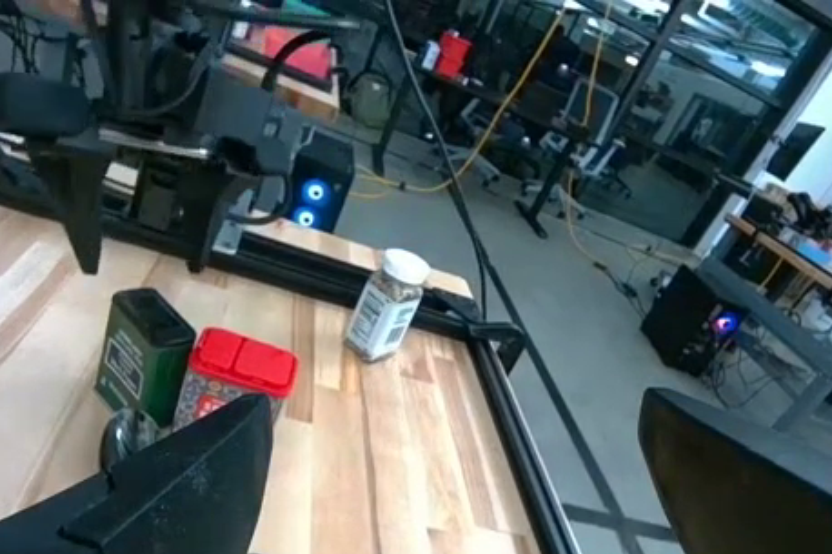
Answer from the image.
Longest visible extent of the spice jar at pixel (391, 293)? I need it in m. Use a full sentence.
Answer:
Measured end to end, the spice jar at pixel (391, 293) is approximately 0.113 m.
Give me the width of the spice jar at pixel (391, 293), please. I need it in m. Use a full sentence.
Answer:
Measured across, the spice jar at pixel (391, 293) comes to 0.052 m.
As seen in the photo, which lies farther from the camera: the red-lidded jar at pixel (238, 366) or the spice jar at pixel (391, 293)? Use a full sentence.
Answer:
Depth comparison of the red-lidded jar at pixel (238, 366) and the spice jar at pixel (391, 293): the farther is the spice jar.
